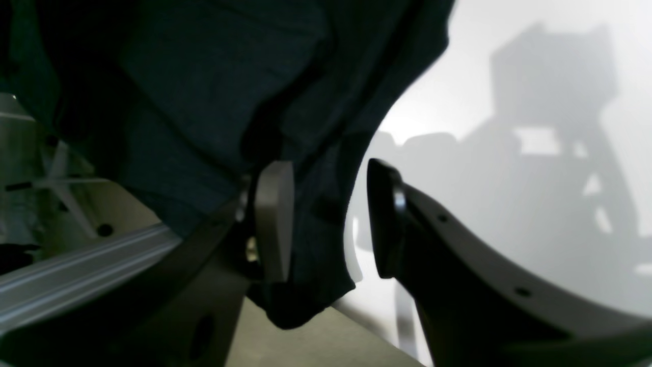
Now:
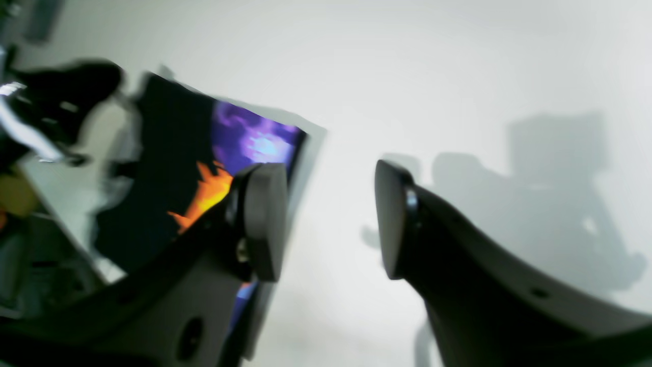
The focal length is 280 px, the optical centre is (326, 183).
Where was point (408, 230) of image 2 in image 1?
on the gripper
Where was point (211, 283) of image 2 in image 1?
on the gripper
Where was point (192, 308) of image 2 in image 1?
on the gripper
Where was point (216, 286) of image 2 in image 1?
on the gripper
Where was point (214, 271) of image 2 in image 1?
on the gripper
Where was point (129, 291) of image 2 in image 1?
on the gripper
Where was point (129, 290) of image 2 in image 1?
on the gripper
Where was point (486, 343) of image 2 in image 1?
on the gripper
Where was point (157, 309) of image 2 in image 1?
on the gripper
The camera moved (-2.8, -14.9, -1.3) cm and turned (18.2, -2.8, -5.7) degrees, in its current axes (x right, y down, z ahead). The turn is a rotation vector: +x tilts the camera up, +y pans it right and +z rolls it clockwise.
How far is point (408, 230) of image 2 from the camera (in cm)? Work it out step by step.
In image 1: it moves with the camera, so can't triangulate
Depth by eye ≈ 8.2 cm
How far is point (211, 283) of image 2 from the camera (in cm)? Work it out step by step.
In image 1: it moves with the camera, so can't triangulate
Depth by eye ≈ 7.1 cm
